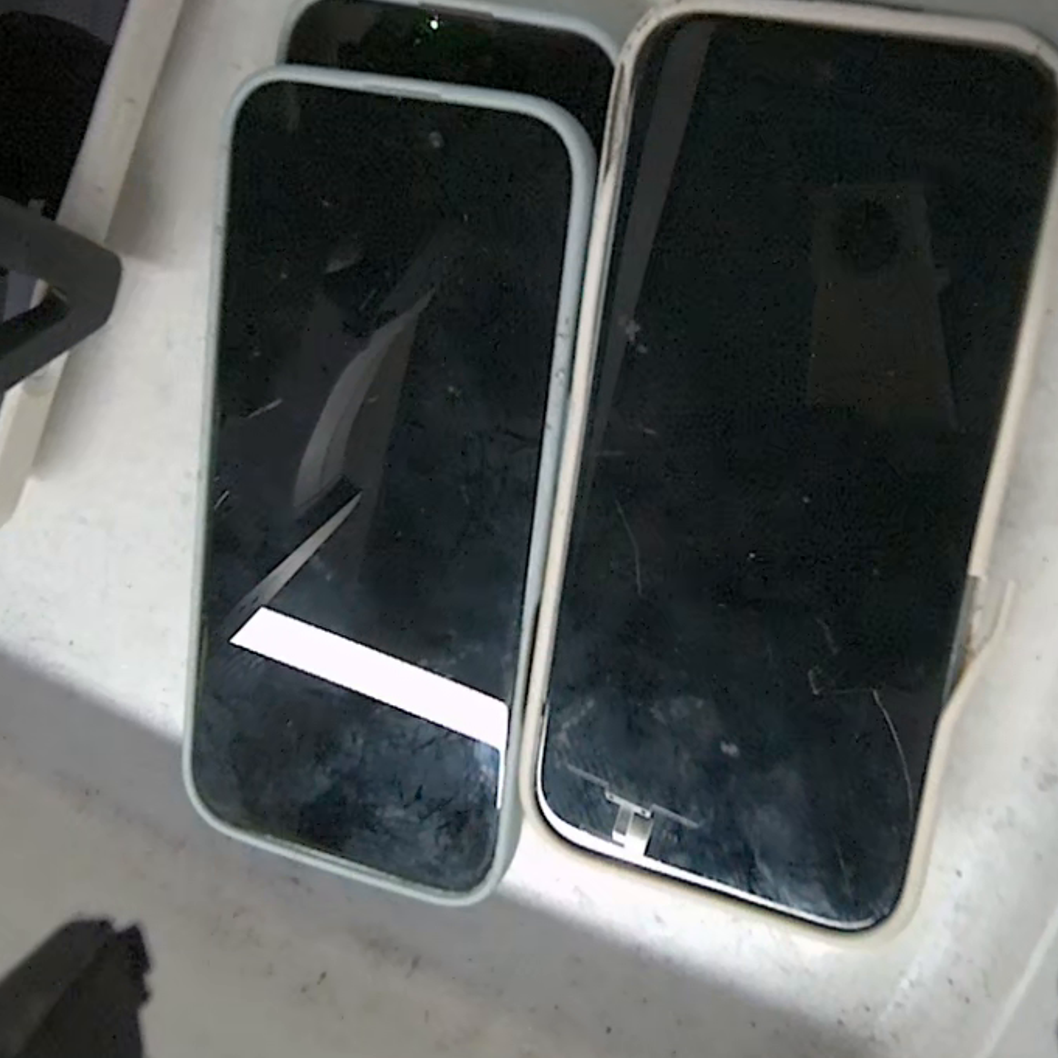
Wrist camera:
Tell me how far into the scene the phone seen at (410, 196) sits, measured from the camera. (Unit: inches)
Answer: ~8.0 inches.
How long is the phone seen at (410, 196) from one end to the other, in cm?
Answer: ~15.2 centimeters.
